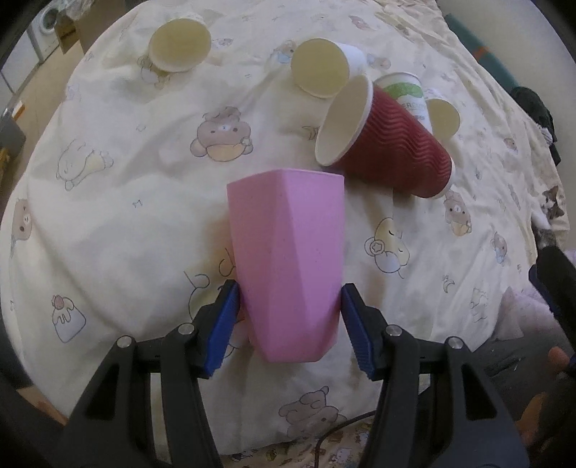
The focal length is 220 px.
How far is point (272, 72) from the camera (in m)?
0.209
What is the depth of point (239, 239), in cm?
10.8
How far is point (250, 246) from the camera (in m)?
0.104
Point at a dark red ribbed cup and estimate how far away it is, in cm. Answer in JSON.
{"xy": [392, 140], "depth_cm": 14.0}
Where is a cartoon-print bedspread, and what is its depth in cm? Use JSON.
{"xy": [126, 187], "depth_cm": 13.6}
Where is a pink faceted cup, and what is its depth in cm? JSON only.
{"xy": [288, 259], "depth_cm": 9.6}
